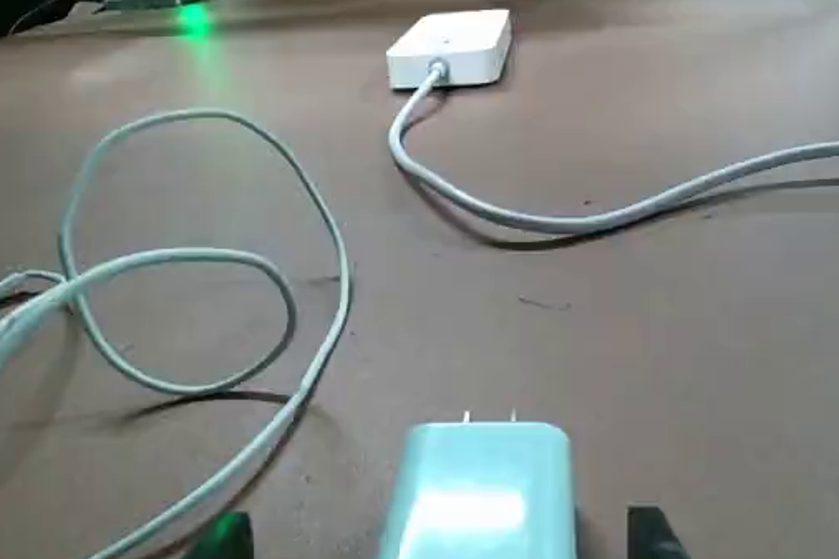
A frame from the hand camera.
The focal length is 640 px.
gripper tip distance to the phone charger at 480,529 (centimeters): 2.7
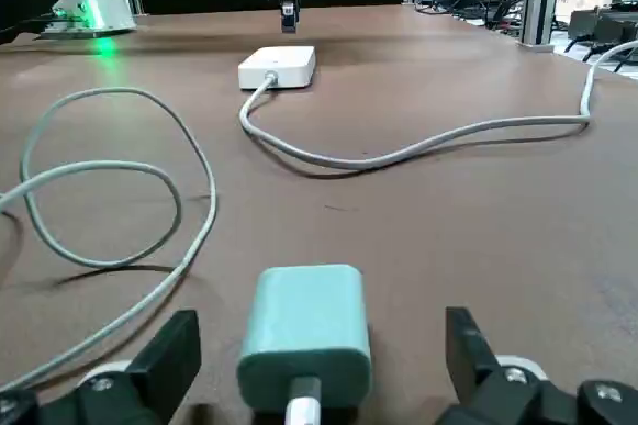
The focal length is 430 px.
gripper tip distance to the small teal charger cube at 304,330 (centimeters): 2.0
